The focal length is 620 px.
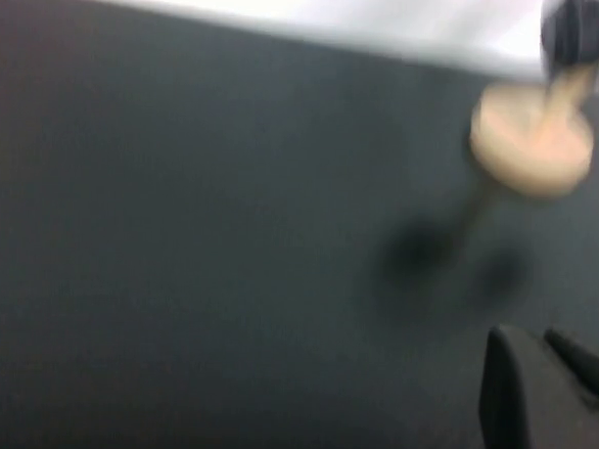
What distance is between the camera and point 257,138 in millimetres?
519

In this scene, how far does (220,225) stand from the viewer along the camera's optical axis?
0.447 m

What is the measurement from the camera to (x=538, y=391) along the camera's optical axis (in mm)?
91

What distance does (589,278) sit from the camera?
48.3cm

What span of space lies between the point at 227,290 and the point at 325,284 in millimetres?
68

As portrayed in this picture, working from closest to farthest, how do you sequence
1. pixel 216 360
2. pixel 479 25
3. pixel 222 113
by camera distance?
pixel 216 360, pixel 222 113, pixel 479 25

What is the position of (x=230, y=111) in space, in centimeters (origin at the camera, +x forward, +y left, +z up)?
(53.7, 5.9, 9.7)

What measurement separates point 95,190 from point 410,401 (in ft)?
0.850

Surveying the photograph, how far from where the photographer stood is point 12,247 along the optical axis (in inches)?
15.78

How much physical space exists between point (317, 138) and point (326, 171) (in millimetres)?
41

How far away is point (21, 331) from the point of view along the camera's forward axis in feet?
1.199

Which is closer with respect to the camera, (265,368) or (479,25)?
(265,368)

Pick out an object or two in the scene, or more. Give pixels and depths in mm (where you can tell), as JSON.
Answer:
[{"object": "stand", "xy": [531, 143], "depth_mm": 610}, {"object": "headphones", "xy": [579, 28]}]

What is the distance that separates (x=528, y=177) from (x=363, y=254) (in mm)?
221

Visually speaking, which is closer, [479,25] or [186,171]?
[186,171]

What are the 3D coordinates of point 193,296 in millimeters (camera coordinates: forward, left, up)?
(403, 69, -47)

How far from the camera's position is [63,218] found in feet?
1.391

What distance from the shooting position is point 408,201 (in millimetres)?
504
